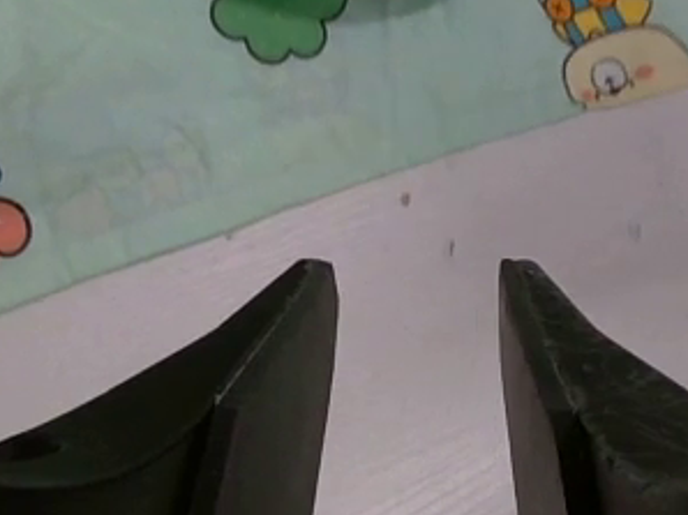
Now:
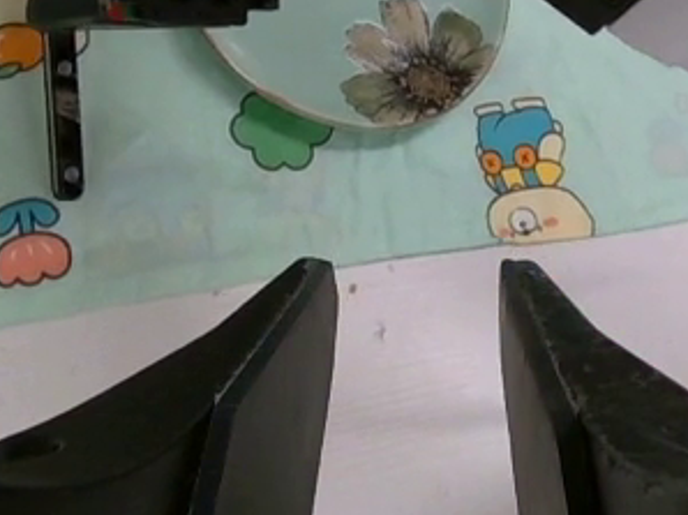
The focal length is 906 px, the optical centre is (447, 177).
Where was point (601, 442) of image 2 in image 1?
on the gripper
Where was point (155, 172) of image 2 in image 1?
[120, 91]
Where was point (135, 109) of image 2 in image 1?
[76, 12]
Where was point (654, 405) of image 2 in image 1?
on the gripper
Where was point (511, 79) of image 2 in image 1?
out of view
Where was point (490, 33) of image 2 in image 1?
out of view
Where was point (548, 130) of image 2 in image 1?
out of view
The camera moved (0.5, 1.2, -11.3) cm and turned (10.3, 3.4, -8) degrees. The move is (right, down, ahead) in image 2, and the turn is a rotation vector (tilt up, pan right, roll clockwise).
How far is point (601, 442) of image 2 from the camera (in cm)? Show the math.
Same point in image 1: it moves with the camera, so can't triangulate
Depth: about 7.3 cm
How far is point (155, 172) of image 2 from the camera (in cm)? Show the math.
Same point in image 1: (120, 91)
Lens distortion: small
Without the rotation = (120, 91) rotated by (-10.3, -3.4, 8) degrees = (64, 204)
Parallax in x = 64 - 155 = -91 px
Pixels from centre = 64 - 447 = -383 px
Depth = (focal length * move right - pixels from centre * move ahead) / parallax = (906 * 0.5 - (-383) * (-11.3)) / (-91) = (453 - 4327.9) / (-91) = -3874.9 / (-91) = 42.6 cm
